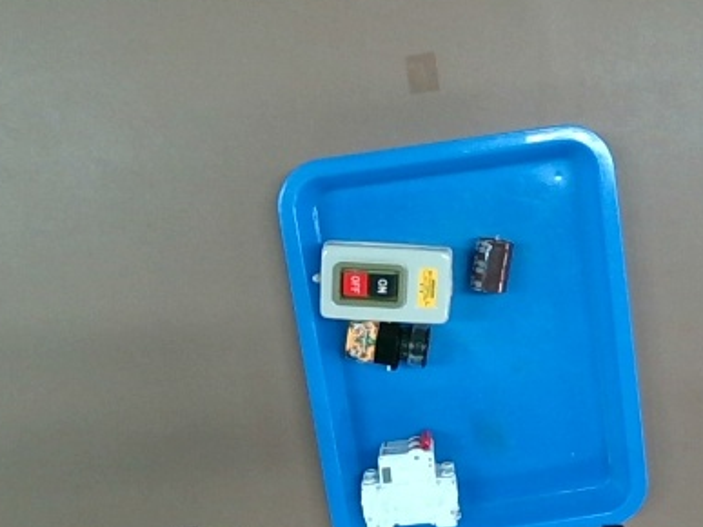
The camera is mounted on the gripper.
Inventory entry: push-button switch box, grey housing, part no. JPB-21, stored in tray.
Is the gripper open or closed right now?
Can't tell; the jaws aren't visible

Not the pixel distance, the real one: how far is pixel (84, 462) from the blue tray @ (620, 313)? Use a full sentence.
From pixel (84, 462) to the blue tray @ (620, 313) it is 18.3 inches.

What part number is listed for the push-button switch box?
JPB-21

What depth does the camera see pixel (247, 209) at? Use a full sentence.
In this image, the depth of pixel (247, 209) is roughly 23.1 inches.

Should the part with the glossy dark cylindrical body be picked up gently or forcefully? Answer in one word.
Gently

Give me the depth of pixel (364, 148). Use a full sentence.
In camera coordinates, pixel (364, 148) has a depth of 22.5 inches.

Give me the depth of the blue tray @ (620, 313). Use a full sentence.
In camera coordinates, the blue tray @ (620, 313) has a depth of 21.0 inches.

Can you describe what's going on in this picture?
A blue tray sits on a plain brownish surface, holding a few electrical-looking parts. Among them are a grey box with red and black ON/OFF buttons, a dark cylinder, a part with a black body and an orange end, and a white device with a red lever. A small brownish square patch is on the surface outside the tray.

